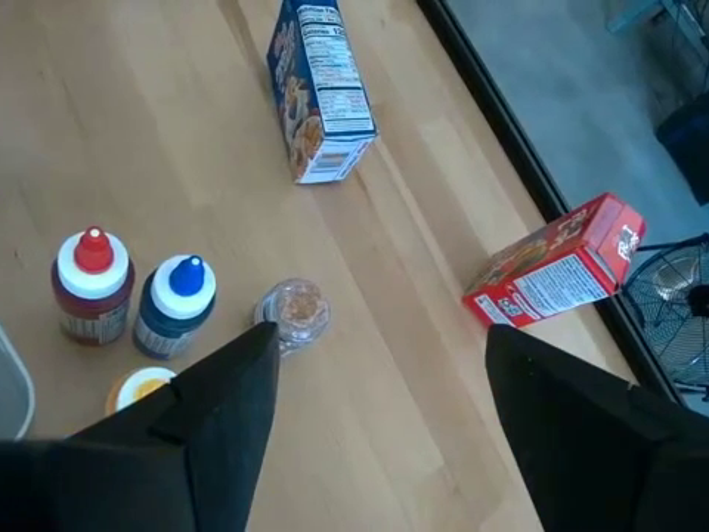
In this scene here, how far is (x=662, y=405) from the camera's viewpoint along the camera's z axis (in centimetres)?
6.9

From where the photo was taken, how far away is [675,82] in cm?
281.5

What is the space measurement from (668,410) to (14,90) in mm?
381

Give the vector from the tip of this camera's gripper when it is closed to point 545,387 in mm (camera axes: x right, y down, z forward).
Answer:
(25, 3, -28)

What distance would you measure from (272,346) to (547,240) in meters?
0.318

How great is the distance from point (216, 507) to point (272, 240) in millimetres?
289

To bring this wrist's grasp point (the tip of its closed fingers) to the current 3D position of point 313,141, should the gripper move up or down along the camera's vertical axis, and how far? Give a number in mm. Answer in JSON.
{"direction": "up", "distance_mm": 103}

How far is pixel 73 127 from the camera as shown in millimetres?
313

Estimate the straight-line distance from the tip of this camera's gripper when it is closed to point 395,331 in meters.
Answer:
0.261

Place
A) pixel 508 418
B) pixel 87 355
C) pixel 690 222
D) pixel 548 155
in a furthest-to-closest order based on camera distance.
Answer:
pixel 690 222 > pixel 548 155 > pixel 87 355 > pixel 508 418

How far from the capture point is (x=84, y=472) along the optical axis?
0.125ft

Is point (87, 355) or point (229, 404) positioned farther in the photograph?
point (87, 355)

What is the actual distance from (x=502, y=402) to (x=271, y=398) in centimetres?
4.7

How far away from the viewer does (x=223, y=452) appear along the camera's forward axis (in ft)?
0.230

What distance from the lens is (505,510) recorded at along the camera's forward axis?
354 millimetres

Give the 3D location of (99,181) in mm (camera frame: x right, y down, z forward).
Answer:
(-167, -56, 309)

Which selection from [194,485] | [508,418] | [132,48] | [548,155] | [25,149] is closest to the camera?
[194,485]

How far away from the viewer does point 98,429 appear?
0.060 metres

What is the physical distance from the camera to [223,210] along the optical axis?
341 millimetres

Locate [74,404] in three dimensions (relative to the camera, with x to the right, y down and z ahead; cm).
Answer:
(-15.4, 7.6, 25.9)

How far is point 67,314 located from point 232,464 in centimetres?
19.2

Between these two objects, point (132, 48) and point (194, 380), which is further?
point (132, 48)

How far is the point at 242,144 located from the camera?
0.368 meters

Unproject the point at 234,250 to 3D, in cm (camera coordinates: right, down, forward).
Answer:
(-8.4, -1.1, 33.4)

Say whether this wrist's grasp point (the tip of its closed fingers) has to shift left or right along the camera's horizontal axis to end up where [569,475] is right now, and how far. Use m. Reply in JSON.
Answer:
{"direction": "right", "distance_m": 0.026}

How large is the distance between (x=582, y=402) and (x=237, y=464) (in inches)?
2.12

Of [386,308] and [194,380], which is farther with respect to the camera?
[386,308]
